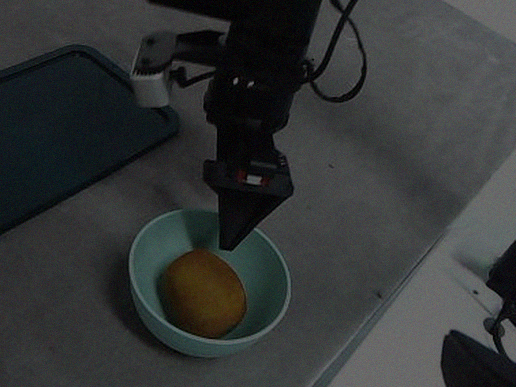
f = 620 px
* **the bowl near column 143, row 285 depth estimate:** 46.2 cm
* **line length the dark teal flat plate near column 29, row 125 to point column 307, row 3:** 30.9 cm
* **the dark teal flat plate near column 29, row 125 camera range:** 56.6 cm
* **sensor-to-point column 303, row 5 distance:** 38.0 cm
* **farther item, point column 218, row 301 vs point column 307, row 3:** Point column 218, row 301
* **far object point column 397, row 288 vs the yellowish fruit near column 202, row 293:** Point column 397, row 288
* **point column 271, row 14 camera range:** 38.1 cm
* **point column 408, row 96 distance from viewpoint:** 80.1 cm
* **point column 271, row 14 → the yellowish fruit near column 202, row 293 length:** 19.6 cm
